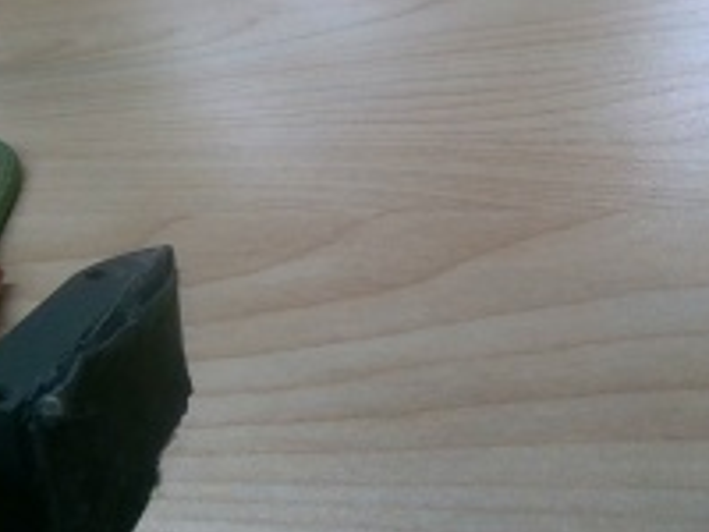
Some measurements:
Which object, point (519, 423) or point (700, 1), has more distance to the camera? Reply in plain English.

Point (700, 1) is the farther one.

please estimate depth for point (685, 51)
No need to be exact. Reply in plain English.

About 8 inches.

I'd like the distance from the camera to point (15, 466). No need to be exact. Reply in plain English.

3 inches or so.

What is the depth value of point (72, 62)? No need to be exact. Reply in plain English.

Looks like 11 inches.

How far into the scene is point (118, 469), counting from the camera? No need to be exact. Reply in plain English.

3 inches, roughly.

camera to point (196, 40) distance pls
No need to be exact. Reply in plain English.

About 11 inches.

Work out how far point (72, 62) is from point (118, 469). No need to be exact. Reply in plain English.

approx 9 inches

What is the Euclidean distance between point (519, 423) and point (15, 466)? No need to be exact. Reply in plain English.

I'd say 4 inches.

